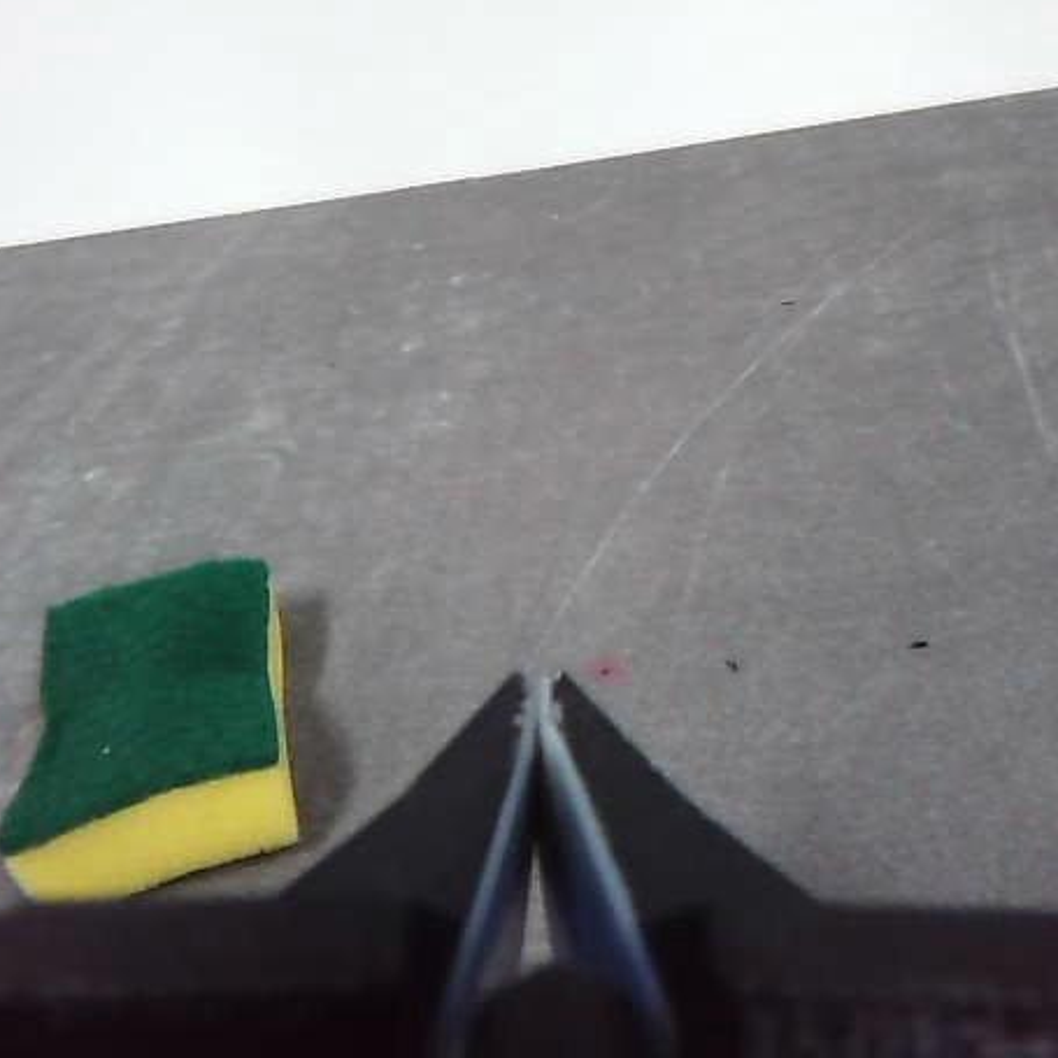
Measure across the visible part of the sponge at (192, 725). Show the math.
Real size ~ 6.7 cm
Edge pixels: (40, 739), (281, 718)
Size in pixels = sqrt((281 - 40)**2 + (739 - 718)**2) = 242 px
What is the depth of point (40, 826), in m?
0.252
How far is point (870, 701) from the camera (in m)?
0.286
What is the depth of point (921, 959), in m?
0.055
